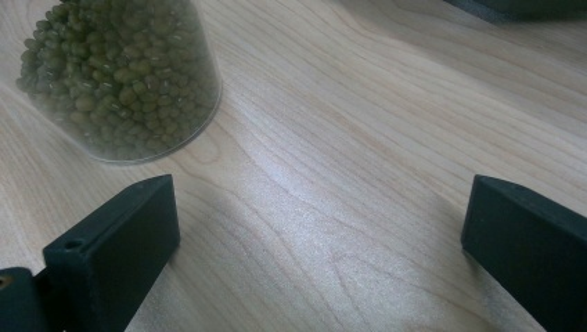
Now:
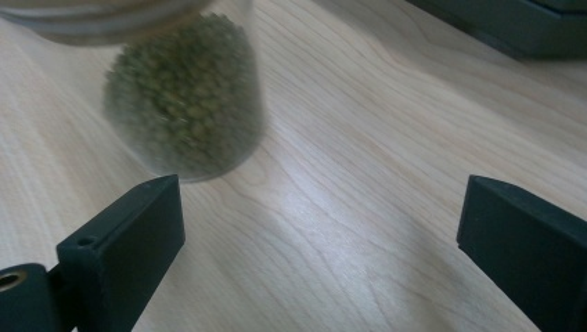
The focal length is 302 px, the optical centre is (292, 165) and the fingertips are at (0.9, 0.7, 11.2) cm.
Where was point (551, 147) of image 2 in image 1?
[529, 109]
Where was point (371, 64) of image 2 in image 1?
[337, 31]
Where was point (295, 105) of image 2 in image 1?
[253, 77]
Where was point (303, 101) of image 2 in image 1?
[262, 72]
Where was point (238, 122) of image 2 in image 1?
[179, 89]
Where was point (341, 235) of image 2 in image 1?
[302, 214]
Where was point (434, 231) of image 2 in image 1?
[406, 204]
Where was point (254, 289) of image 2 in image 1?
[202, 278]
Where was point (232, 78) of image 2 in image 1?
[167, 36]
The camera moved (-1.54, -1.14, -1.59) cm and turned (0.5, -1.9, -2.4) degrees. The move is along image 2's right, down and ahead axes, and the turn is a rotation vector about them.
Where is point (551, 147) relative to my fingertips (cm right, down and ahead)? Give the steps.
Same point in image 1: (529, 109)
Lens distortion: small
Without the rotation = (529, 109) rotated by (-0.5, 1.9, 2.4) degrees = (547, 121)
Shift in y = 121 - 147 = -26 px
Pixels from centre = 121 - 165 = -44 px
Depth = (focal length * move down - pixels from centre * move ahead) / shift = (302 * (-1.14) - (-44) * (-1.59)) / (-26) = (-344.28 - 69.96) / (-26) = -414.24 / (-26) = 15.9 cm
Right of the camera: about 13.8 cm
Down from the camera: about -1.0 cm
Offset = (right, down, depth) - fingertips = (13.8, -1.0, 15.9) - (0.9, 0.7, 11.2) = (12.9, -1.7, 4.7) cm
If I closed now, would that point be between the fingertips? no
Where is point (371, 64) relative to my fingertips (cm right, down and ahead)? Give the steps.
Same point in image 1: (337, 31)
Lens distortion: small
Without the rotation = (337, 31) rotated by (-0.5, 1.9, 2.4) degrees = (353, 36)
Shift in y = 36 - 64 = -28 px
Pixels from centre = 36 - 165 = -129 px
Depth = (focal length * move down - pixels from centre * move ahead) / shift = (302 * (-1.14) - (-129) * (-1.59)) / (-28) = (-344.28 - 205.11) / (-28) = -549.39 / (-28) = 19.6 cm
Right of the camera = (x - centre x) * depth / focal length = (371 - 292) * 19.6 / 302 = 5.1 cm
Down from the camera = (y - centre y) * depth / focal length = (64 - 165) * 19.6 / 302 = -6.6 cm
Offset = (right, down, depth) - fingertips = (5.1, -6.6, 19.6) - (0.9, 0.7, 11.2) = (4.2, -7.3, 8.4) cm
If I closed now, would that point be between the fingertips? no
